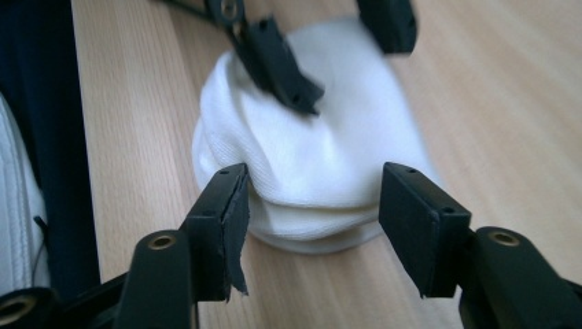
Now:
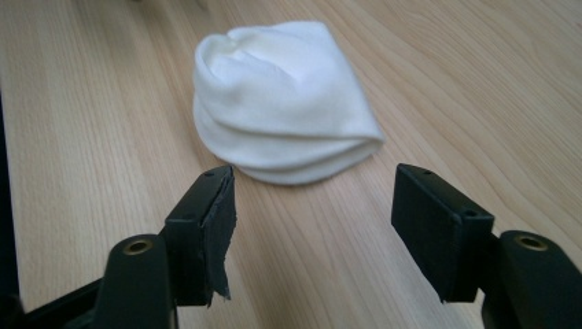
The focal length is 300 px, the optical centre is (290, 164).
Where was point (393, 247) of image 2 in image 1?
hidden
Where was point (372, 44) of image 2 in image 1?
[492, 34]
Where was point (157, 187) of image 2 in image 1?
hidden
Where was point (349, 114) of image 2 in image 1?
moved
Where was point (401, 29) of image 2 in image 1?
[529, 15]
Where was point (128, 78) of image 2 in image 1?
[209, 69]
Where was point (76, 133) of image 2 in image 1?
[155, 133]
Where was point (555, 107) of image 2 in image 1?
out of view
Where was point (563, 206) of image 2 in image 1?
out of view
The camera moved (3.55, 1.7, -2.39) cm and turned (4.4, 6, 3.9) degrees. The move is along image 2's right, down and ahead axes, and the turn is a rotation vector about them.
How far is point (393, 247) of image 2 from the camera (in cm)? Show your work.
In image 1: hidden, so can't triangulate
Estimated depth ≈ 14.6 cm
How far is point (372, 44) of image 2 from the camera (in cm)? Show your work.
In image 1: (492, 34)
Lens distortion: small
With the camera's turn undone = (492, 34) rotated by (-4.4, -6, -3.9) degrees = (437, 56)
Parallax in x = 437 - 372 = 65 px
Pixels from centre = 437 - 290 = 147 px
Depth = (focal length * move right - pixels from centre * move ahead) / parallax = (300 * 3.55 - 147 * (-2.39)) / 65 = (1065 - (-351.33)) / 65 = 1416.33 / 65 = 21.8 cm
